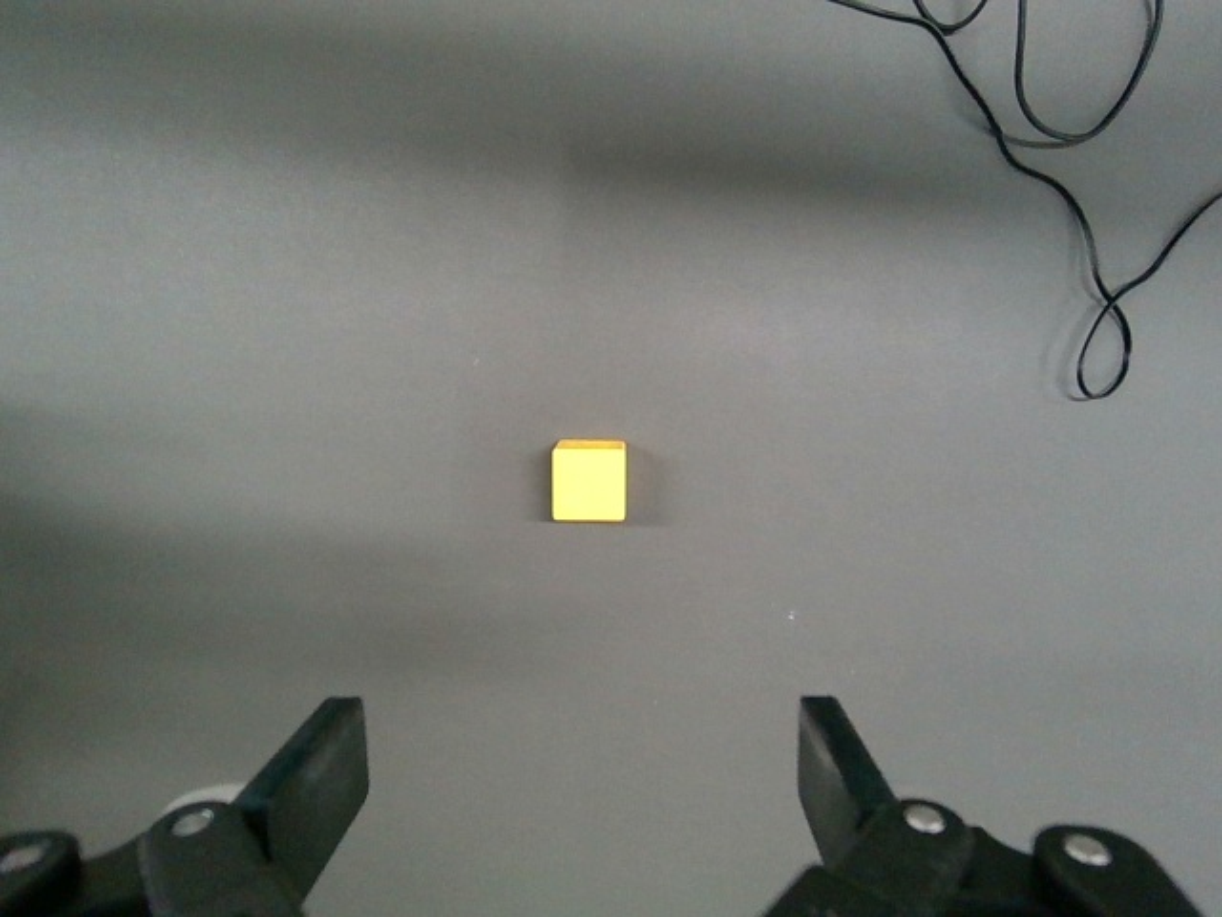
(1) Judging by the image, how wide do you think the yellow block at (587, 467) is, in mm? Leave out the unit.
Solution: 50
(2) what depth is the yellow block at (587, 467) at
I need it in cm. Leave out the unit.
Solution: 50.6
